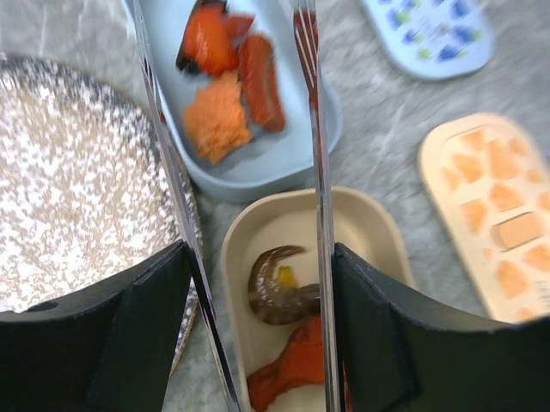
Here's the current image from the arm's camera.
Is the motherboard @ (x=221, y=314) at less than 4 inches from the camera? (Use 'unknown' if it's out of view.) unknown
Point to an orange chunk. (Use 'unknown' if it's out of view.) (x=296, y=369)
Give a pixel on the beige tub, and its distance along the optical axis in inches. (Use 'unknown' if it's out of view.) (x=249, y=236), 8.1 inches
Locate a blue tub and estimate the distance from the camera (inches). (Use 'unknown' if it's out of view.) (x=258, y=167), 9.1 inches
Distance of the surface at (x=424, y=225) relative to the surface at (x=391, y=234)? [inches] They're about 2.6 inches apart.
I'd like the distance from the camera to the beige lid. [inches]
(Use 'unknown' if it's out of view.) Around 9.5 inches.
